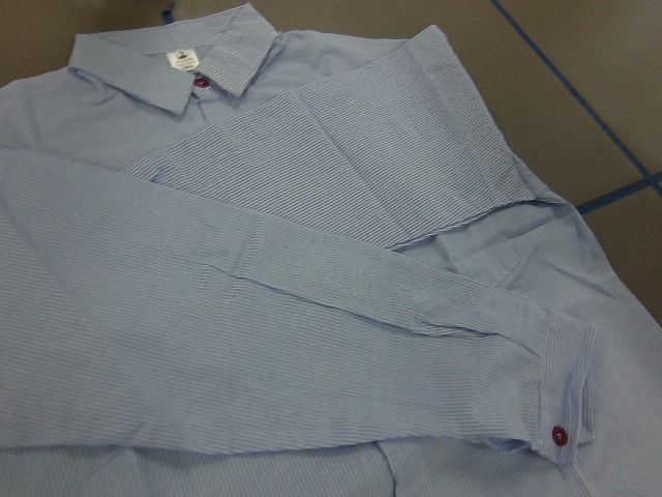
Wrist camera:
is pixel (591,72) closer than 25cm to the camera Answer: no
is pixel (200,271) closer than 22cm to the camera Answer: no
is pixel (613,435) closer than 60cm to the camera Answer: yes
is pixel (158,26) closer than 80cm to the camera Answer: yes
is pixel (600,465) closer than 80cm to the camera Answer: yes
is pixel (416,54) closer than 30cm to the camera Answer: no
